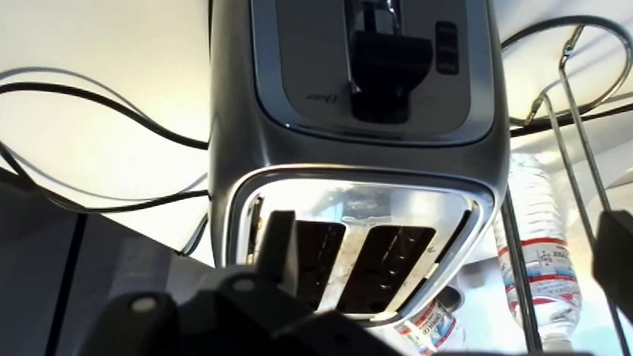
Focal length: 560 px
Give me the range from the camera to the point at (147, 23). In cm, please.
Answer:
About 40.0 cm from the camera.
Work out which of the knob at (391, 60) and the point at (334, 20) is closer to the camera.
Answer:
The knob at (391, 60), it seems.
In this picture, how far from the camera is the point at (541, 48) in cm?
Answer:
Estimated at 41.3 cm.
